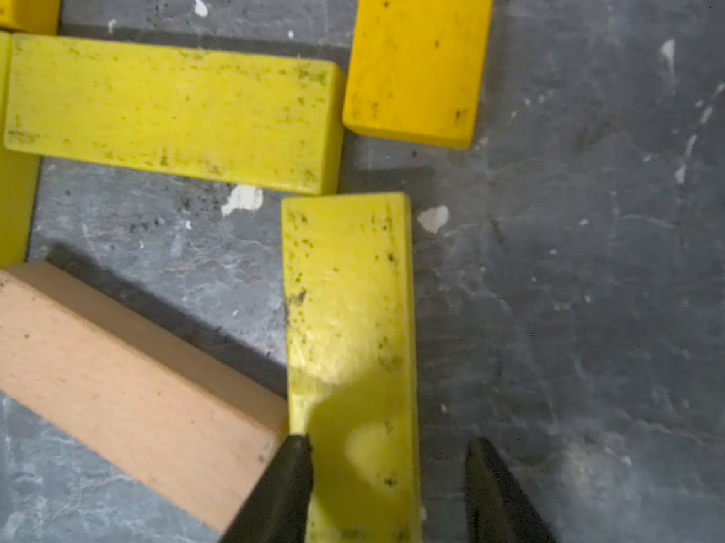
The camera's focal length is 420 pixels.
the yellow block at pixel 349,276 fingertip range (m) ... 0.04
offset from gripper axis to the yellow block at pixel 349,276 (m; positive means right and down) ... -0.01, -0.04
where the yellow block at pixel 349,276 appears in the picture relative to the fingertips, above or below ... above
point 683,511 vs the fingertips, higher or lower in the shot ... lower
